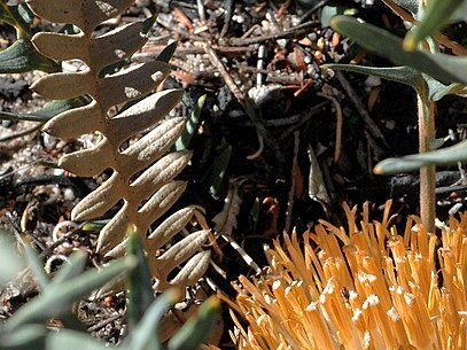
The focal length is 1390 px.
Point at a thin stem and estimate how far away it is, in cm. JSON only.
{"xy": [430, 169], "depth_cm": 27.2}
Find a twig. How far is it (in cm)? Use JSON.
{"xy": [244, 105], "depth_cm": 31.3}
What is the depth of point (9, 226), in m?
0.311
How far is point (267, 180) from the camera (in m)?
0.314
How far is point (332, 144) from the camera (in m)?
0.316
